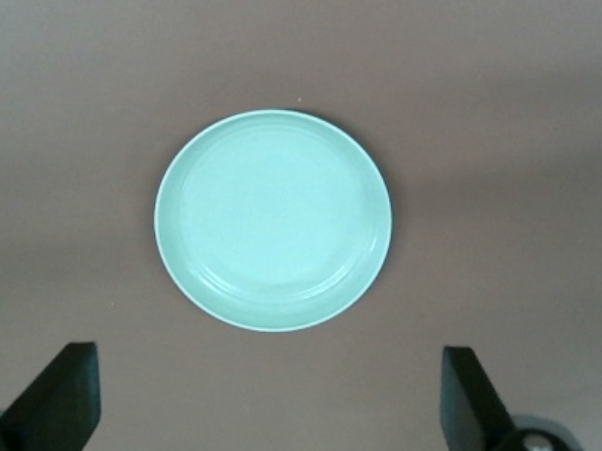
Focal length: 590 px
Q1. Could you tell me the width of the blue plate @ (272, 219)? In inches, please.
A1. Best guess: 7.7in.

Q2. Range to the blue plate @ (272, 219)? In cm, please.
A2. Estimated at 50.4cm.

